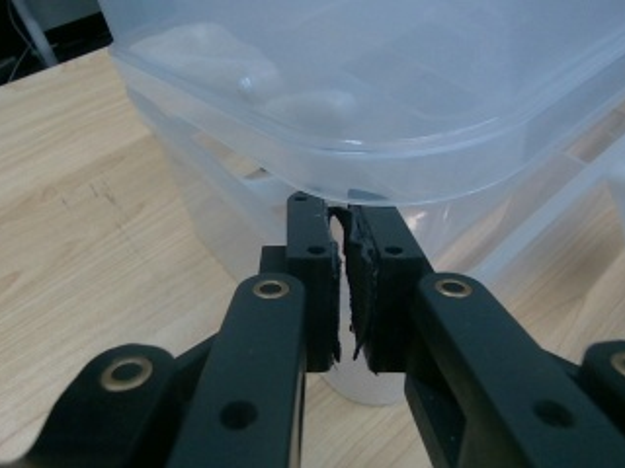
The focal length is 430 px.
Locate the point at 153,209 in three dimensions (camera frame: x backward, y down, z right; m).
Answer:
(-0.284, -0.017, -0.107)

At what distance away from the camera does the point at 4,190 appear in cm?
30.4

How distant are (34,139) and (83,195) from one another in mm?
95

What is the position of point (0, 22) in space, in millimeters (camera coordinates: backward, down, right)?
(-1429, -728, -1070)

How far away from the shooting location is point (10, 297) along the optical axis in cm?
24.3

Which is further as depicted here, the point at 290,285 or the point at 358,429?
the point at 358,429

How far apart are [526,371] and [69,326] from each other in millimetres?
239

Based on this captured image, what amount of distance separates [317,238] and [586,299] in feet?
0.676

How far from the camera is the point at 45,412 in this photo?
0.200 metres

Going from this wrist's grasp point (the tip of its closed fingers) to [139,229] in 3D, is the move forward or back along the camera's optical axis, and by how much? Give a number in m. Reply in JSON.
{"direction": "forward", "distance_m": 0.162}

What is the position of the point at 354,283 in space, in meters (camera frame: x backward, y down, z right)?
(-0.096, 0.011, 0.009)

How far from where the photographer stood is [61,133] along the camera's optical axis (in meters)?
0.345

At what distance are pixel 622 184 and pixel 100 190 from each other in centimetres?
30.3

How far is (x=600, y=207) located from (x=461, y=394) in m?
0.269

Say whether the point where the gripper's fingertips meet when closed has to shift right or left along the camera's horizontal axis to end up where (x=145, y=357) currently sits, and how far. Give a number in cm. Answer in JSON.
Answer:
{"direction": "left", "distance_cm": 3.3}

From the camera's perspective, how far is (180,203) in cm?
28.7

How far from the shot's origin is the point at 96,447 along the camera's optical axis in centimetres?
4.7

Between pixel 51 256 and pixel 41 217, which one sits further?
pixel 41 217

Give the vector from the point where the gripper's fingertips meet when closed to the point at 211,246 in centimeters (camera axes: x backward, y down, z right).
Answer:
(-13.9, 0.5, -6.8)

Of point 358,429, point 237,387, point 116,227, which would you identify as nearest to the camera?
point 237,387

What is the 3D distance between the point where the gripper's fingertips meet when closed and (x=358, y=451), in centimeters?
12.0

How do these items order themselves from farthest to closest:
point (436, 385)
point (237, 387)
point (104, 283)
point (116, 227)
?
point (116, 227) → point (104, 283) → point (436, 385) → point (237, 387)

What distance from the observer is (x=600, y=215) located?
10.52 inches

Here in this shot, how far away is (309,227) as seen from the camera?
0.096m

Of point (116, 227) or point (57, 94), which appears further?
point (57, 94)

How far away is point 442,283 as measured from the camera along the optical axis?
0.079 m
